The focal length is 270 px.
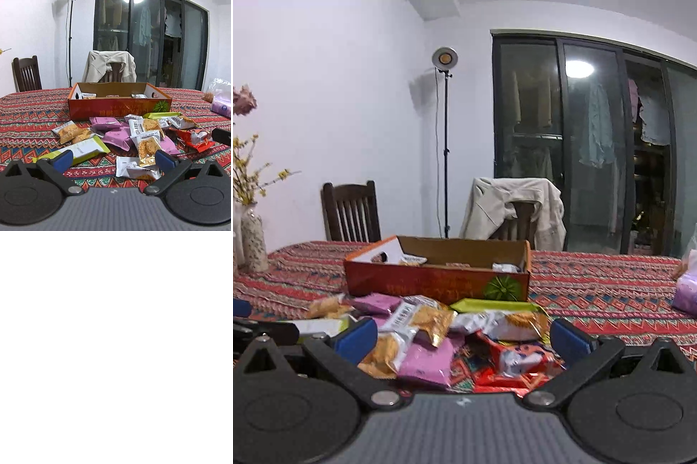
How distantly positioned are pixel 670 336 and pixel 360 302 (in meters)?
0.47

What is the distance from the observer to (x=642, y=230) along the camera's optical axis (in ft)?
10.27

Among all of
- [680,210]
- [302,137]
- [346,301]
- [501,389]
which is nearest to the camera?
[501,389]

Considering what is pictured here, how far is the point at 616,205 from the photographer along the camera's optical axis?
7.150ft

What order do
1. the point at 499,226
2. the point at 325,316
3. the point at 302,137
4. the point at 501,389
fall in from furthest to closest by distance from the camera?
the point at 499,226
the point at 302,137
the point at 325,316
the point at 501,389

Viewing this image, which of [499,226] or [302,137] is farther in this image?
[499,226]

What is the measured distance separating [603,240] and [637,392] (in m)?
2.51

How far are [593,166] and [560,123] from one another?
0.55 metres

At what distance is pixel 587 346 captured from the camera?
8.5 centimetres

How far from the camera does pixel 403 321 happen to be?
304 millimetres

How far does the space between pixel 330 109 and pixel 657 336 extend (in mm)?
1316

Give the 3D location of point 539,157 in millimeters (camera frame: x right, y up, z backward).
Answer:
(621, 635, -2108)

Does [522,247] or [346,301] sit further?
[522,247]

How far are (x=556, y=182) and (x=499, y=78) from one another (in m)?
1.00

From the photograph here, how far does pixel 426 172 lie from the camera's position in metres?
2.08

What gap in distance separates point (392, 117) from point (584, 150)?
5.562 ft

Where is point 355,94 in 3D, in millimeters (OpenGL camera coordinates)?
(-550, 713, -1139)

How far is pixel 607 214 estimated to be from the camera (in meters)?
2.27

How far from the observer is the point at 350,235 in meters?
1.15

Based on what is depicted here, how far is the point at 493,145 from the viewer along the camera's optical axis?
78.14 inches

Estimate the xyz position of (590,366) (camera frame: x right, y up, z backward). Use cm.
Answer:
(3.8, -3.9, -6.5)

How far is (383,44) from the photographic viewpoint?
1.30 m

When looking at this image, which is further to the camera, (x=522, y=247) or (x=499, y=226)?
(x=499, y=226)
